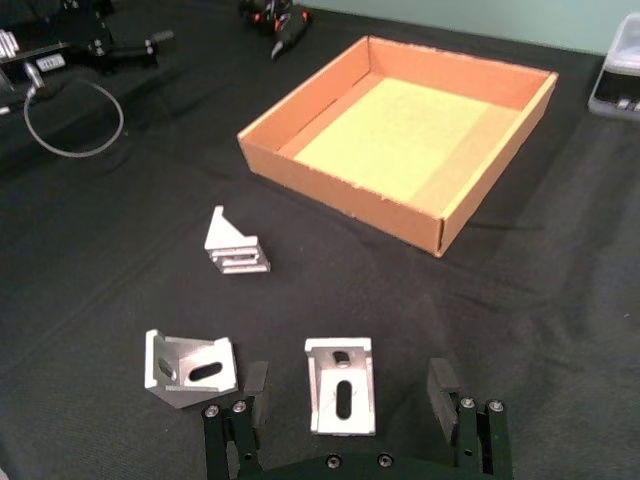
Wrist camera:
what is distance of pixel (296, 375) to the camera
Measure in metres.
0.245m
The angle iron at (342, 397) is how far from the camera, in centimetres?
22.6cm
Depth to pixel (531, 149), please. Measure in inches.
13.5in
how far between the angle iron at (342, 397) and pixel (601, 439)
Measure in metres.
0.135m
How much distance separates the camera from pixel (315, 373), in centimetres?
21.9cm
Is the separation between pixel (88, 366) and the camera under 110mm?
No
